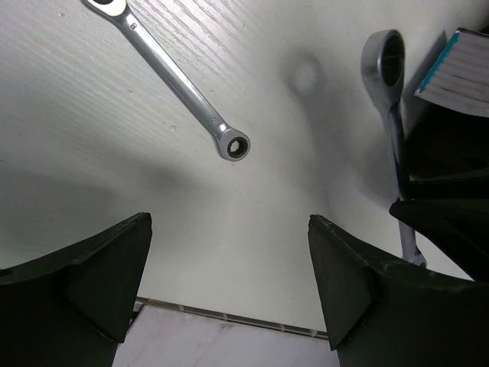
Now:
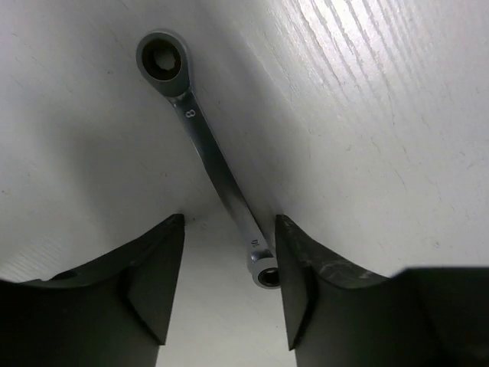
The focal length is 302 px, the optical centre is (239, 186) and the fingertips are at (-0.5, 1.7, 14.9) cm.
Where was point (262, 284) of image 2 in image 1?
[232, 157]
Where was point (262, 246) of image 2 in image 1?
[220, 121]
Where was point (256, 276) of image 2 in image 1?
[225, 149]
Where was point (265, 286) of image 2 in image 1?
[234, 157]
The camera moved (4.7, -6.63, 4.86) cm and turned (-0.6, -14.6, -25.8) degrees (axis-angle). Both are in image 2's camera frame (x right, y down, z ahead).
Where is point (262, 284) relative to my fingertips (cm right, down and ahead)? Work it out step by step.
In image 1: (232, 157)
Lens distortion: small
Corrected for the turn = (232, 157) rotated by (0.6, 14.6, 25.8) degrees = (322, 170)
Disparity in y = 170 − 284 = -114 px
Pixels from centre = 170 − 186 = -16 px
Depth = (focal length × move down − pixels from centre × move ahead) ÷ disparity = (302 × (-6.63) − (-16) × 4.86) ÷ (-114) = (-2002.26 − (-77.76)) ÷ (-114) = -1924.5 ÷ (-114) = 16.9 cm
Right of the camera = (x − centre x) × depth ÷ focal length = (262 − 239) × 16.9 ÷ 302 = 1.3 cm
Down from the camera = (y − centre y) × depth ÷ focal length = (284 − 186) × 16.9 ÷ 302 = 5.5 cm
Offset = (right, down, depth) − fingertips = (1.3, 5.5, 16.9) − (-0.5, 1.7, 14.9) = (1.8, 3.8, 2.0) cm
Is that point where the fingertips would close? no
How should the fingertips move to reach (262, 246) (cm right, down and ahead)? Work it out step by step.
In image 1: (220, 121)
Lens distortion: small
Corrected for the turn = (220, 121) rotated by (0.6, 14.6, 25.8) degrees = (327, 131)
Disparity in y = 131 − 246 = -115 px
Pixels from centre = 131 − 186 = -55 px
Depth = (focal length × move down − pixels from centre × move ahead) ÷ disparity = (302 × (-6.63) − (-55) × 4.86) ÷ (-115) = (-2002.26 − (-267.3)) ÷ (-115) = -1734.96 ÷ (-115) = 15.1 cm
Right of the camera = (x − centre x) × depth ÷ focal length = (262 − 239) × 15.1 ÷ 302 = 1.2 cm
Down from the camera = (y − centre y) × depth ÷ focal length = (246 − 186) × 15.1 ÷ 302 = 3.0 cm
Offset = (right, down, depth) − fingertips = (1.2, 3.0, 15.1) − (-0.5, 1.7, 14.9) = (1.7, 1.3, 0.2) cm
Is that point where the fingertips would close? yes
